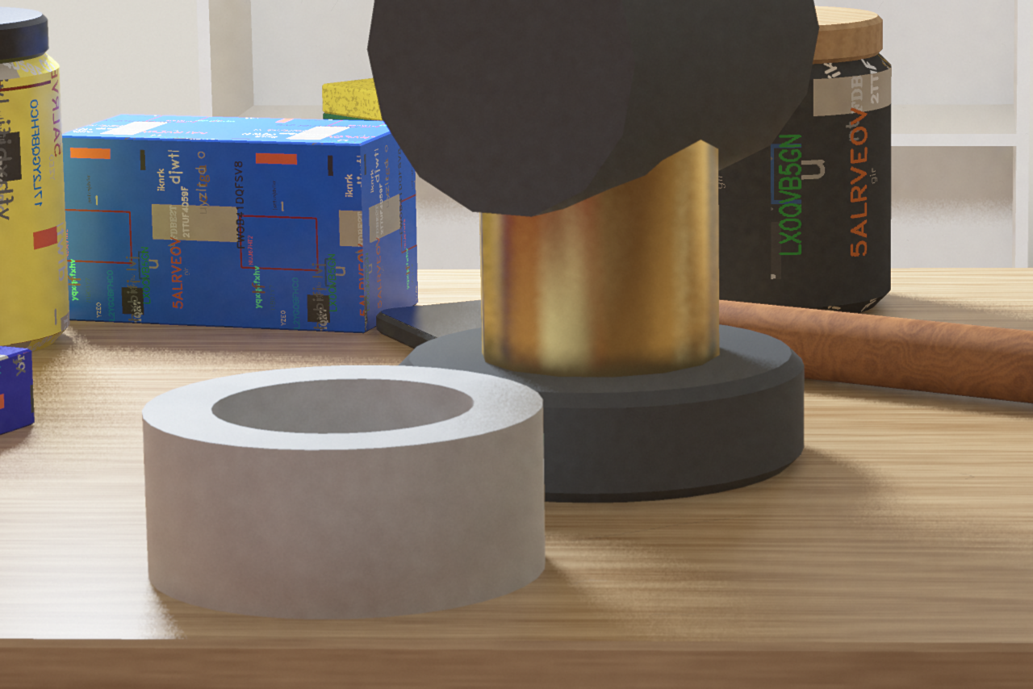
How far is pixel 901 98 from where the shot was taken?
3.34 meters

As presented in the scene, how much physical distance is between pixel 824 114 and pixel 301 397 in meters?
0.38

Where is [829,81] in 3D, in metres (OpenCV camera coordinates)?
(0.120, -0.101, 1.417)

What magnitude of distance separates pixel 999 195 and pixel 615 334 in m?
2.23

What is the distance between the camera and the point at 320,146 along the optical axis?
1.42 metres

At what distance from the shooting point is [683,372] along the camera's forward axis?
1.17 metres

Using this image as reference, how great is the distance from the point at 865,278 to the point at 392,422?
1.251 ft

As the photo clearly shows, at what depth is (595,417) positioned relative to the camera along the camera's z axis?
1.14 m

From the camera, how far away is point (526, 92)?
113.5 cm

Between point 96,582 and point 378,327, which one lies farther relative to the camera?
point 378,327

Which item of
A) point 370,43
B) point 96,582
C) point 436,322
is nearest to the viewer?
point 96,582

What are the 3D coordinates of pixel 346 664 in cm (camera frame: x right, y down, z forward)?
(-4.6, 8.6, 99.9)

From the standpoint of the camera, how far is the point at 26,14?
140.0 cm

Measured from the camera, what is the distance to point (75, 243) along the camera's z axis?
1.46m

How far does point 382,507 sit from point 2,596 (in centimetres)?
11.8

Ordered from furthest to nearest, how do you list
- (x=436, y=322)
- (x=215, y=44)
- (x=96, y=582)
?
(x=215, y=44) → (x=436, y=322) → (x=96, y=582)

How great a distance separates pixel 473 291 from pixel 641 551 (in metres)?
0.43

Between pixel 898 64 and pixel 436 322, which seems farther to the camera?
pixel 898 64

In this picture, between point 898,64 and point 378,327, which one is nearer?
point 378,327

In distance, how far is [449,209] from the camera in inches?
134.36

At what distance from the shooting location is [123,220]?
1448 mm

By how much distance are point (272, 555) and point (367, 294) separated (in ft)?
1.36

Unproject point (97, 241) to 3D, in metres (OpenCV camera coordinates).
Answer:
(-0.165, -0.040, 1.453)
